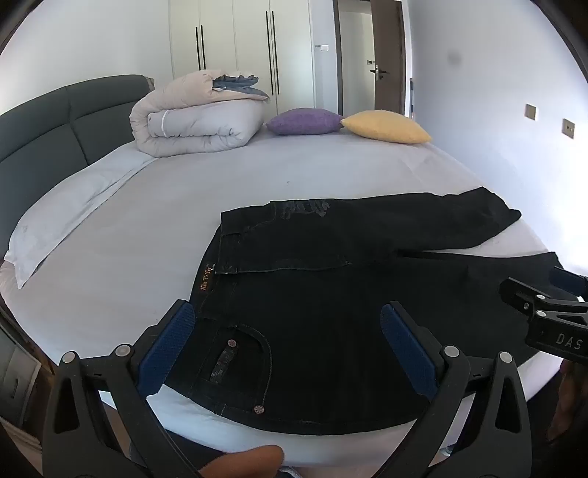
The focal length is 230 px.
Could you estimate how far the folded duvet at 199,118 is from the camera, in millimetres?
Approx. 871 mm.
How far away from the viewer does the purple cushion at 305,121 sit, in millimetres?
Approx. 1009 mm.
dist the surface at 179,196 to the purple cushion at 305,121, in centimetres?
Approx. 71.0 cm.
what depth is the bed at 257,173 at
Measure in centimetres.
Approx. 71.8 cm.
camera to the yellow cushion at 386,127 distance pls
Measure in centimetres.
Approx. 87.8 cm.
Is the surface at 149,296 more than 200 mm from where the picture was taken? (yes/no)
Yes.
